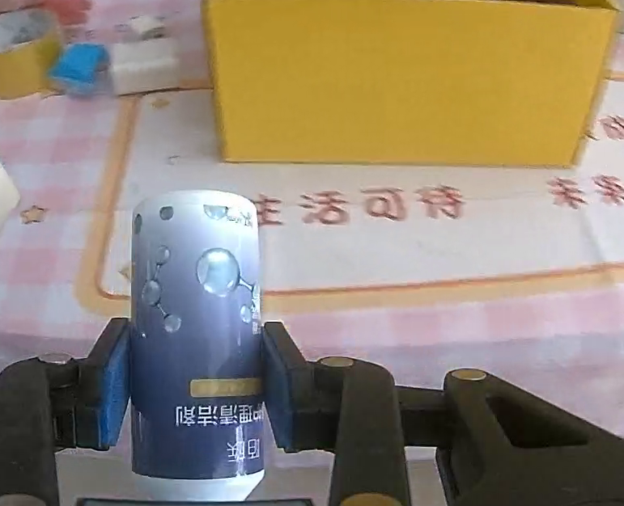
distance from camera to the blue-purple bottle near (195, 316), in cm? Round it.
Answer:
About 12 centimetres from the camera.
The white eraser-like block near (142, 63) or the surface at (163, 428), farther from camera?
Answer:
The more distant is the white eraser-like block near (142, 63).
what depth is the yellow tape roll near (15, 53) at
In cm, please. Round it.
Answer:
The yellow tape roll near (15, 53) sits about 40 centimetres away.
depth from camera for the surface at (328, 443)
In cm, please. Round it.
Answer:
Its depth is about 10 centimetres.
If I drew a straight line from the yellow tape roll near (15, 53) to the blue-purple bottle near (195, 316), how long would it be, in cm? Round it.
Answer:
Looks like 38 centimetres.
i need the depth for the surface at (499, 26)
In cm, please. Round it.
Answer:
It's 30 centimetres away.
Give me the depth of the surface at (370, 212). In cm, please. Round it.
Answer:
The depth is 35 centimetres.
